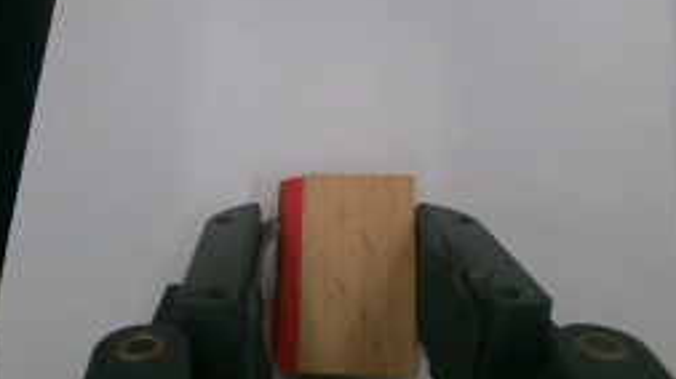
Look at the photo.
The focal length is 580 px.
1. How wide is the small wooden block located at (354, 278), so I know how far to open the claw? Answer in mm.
20 millimetres
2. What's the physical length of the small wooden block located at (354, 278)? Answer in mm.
29 millimetres
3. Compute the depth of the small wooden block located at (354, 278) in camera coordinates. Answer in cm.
8.6 centimetres
